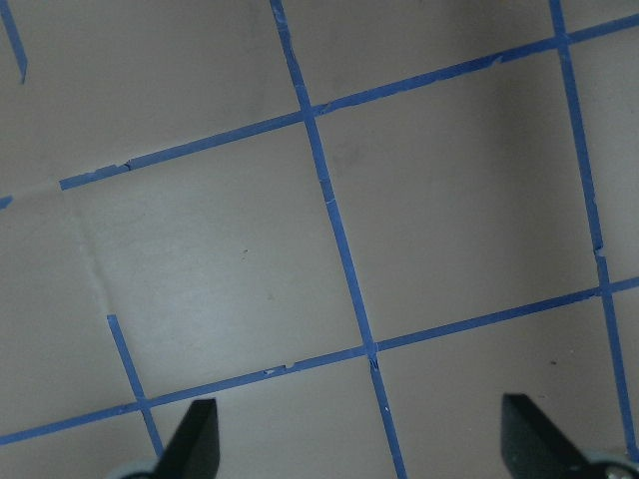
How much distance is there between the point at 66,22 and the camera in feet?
1.39

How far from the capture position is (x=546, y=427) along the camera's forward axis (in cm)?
12.1

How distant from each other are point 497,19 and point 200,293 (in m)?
0.38

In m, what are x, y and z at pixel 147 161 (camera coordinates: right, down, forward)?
(-0.167, -0.075, 0.446)

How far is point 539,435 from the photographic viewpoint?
0.390 feet

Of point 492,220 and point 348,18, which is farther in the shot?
point 492,220

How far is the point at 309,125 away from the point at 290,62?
2.32 inches

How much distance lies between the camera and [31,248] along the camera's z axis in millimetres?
464

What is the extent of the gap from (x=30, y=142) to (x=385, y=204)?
1.139 ft

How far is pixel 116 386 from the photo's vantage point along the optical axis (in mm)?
489

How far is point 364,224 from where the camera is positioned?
0.45m

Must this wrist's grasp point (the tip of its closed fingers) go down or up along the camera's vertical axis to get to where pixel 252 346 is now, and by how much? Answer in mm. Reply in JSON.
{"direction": "down", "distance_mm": 53}

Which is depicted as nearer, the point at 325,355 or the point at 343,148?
the point at 343,148

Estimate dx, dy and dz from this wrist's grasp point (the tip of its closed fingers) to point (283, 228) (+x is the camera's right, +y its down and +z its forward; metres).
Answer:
(-0.050, -0.069, 0.295)

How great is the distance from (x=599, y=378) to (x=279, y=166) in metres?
0.39

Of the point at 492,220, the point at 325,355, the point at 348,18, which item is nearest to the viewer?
the point at 348,18

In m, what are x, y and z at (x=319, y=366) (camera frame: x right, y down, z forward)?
(-0.002, 0.132, 0.480)

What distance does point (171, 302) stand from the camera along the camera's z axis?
1.545 feet

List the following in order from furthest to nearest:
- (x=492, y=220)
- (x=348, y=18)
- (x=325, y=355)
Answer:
(x=325, y=355) → (x=492, y=220) → (x=348, y=18)

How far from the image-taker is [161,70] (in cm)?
43.0

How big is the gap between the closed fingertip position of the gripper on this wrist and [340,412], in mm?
352

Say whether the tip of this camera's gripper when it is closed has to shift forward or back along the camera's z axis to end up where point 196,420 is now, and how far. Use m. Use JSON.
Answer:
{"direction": "back", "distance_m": 0.030}

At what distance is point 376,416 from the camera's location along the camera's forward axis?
489 mm

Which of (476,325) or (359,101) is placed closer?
(359,101)

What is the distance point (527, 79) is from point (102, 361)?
0.50 meters

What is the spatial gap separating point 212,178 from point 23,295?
0.23 metres

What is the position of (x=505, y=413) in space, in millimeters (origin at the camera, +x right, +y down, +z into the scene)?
(56, 53, 141)
